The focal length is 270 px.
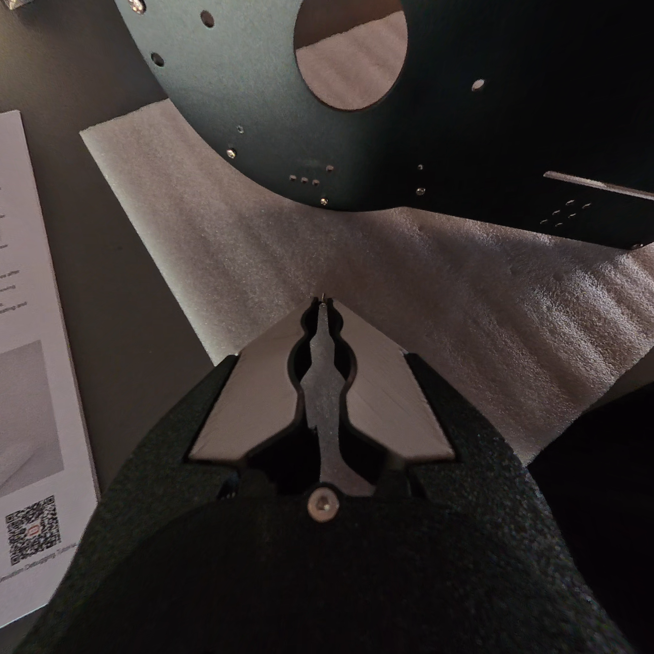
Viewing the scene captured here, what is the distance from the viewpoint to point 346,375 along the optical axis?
10.6 cm

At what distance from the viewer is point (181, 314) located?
0.15m

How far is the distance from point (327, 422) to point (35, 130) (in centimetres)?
26.7

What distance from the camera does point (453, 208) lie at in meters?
0.16

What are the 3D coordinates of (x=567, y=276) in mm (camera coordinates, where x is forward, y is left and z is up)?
(169, -148, 31)

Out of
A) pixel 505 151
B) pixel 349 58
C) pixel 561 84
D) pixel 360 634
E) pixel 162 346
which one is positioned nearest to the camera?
pixel 360 634

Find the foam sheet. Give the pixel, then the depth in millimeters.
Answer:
(389,276), 163 millimeters

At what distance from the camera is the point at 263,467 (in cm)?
6.6

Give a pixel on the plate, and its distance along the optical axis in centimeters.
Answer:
(247,106), 11.9 centimeters

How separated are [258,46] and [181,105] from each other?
0.156ft

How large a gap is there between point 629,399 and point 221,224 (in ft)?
0.83

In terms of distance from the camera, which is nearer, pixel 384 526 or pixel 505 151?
pixel 384 526

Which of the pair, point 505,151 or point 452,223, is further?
point 452,223

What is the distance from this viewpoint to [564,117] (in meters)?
0.11

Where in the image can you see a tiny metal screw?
(323, 296)

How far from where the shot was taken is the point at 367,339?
0.10 meters

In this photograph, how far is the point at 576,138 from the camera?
0.382ft

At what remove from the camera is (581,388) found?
0.492 ft

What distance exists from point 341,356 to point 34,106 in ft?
0.90

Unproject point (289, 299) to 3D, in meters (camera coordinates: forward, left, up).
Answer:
(0.155, 0.021, 0.016)
